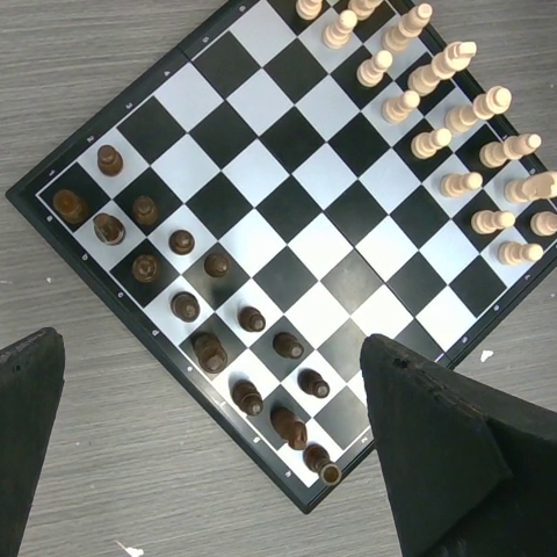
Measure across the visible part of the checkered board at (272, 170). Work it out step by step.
Real size ~ 27.7 cm
Endpoints: (166, 56), (454, 364)
Size in the image = sqrt((454 - 166)**2 + (364 - 56)**2) = 422 px
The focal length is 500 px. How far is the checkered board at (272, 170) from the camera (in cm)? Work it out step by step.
Distance from the camera = focal length * real size / size in the image = 500 * 27.7 / 422 = 32.8 cm
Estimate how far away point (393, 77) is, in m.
0.329
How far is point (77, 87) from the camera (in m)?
0.322
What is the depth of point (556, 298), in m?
0.364
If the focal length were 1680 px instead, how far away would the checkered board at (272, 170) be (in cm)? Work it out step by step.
Distance from the camera = focal length * real size / size in the image = 1680 * 27.7 / 422 = 110.3 cm
